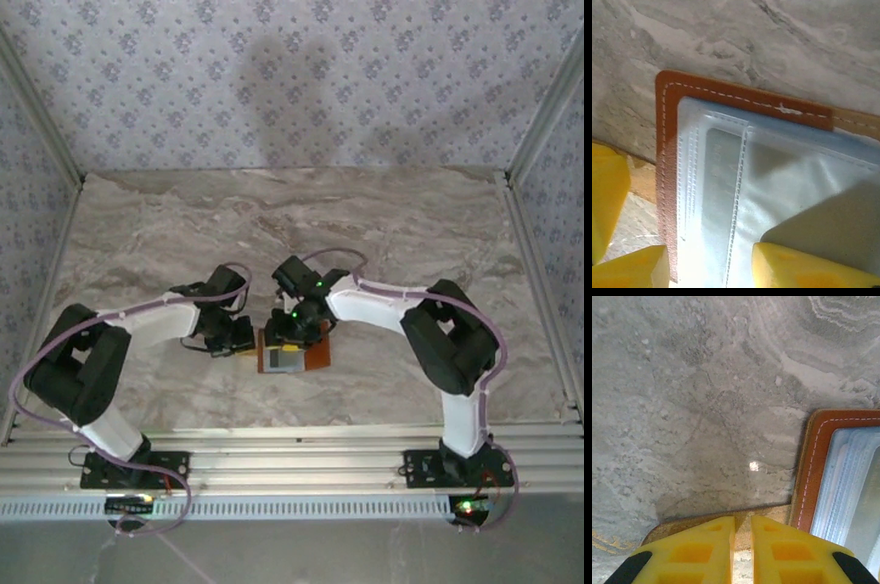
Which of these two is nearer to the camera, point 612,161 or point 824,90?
point 824,90

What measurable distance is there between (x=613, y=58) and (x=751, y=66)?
2.25 inches

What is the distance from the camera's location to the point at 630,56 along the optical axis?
0.337 ft

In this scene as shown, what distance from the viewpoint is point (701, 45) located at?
88 millimetres

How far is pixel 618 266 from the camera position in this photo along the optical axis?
0.072 m

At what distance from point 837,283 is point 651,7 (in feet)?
0.313

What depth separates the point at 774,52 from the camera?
8.0 cm

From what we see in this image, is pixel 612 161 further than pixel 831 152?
Yes

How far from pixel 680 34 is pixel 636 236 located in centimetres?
10.8

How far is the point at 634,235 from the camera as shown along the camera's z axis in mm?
148

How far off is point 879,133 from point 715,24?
0.175 ft

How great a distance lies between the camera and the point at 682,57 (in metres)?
0.093

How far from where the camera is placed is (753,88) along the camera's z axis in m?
0.086

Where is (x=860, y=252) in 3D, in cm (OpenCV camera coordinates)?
(3.3, 2.9, 8.0)

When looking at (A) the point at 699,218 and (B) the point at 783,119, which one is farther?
(A) the point at 699,218

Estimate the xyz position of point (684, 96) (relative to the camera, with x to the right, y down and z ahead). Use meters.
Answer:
(-0.017, -0.016, 0.093)

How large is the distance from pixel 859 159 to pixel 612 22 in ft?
0.304

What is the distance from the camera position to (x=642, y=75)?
0.339ft

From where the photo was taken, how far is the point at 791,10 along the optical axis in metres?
0.074

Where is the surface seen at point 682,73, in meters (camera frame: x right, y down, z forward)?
(-0.018, -0.023, 0.093)

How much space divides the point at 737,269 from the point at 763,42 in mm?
77
